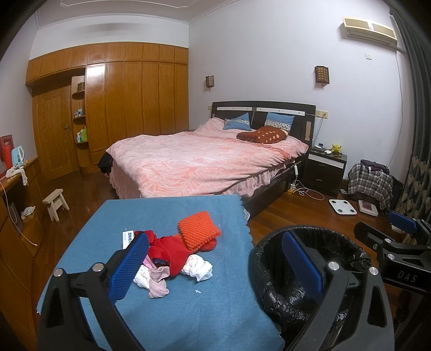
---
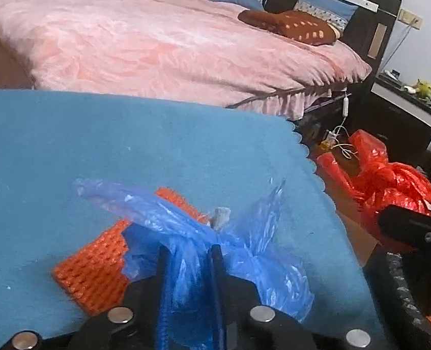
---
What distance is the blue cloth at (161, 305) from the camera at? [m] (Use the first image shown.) 0.26 m
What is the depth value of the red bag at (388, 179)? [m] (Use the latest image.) 0.17 m
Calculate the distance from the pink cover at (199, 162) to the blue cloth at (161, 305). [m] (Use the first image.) 0.87 m
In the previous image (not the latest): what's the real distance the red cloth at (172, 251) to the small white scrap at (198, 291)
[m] 0.10 m
